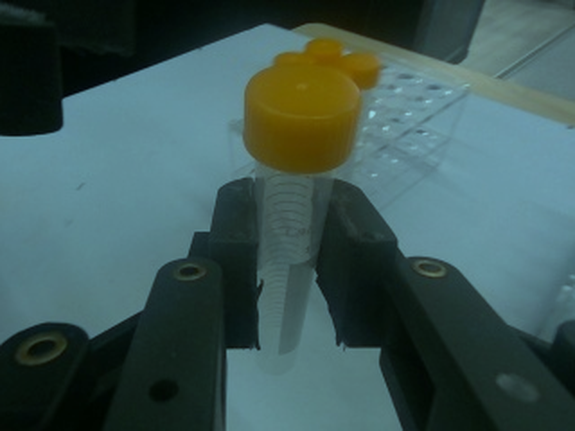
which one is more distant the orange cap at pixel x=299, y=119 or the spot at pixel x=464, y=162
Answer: the spot at pixel x=464, y=162
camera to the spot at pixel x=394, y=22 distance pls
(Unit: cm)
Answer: about 139.1 centimeters
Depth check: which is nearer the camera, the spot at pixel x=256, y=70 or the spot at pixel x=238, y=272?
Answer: the spot at pixel x=238, y=272
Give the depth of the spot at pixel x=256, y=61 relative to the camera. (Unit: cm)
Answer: about 47.5 centimeters
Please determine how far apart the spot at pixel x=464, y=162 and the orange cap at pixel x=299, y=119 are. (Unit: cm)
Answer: about 32.0 centimeters
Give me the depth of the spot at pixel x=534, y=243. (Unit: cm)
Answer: about 27.8 centimeters
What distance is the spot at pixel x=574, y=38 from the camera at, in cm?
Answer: about 241.8 centimeters
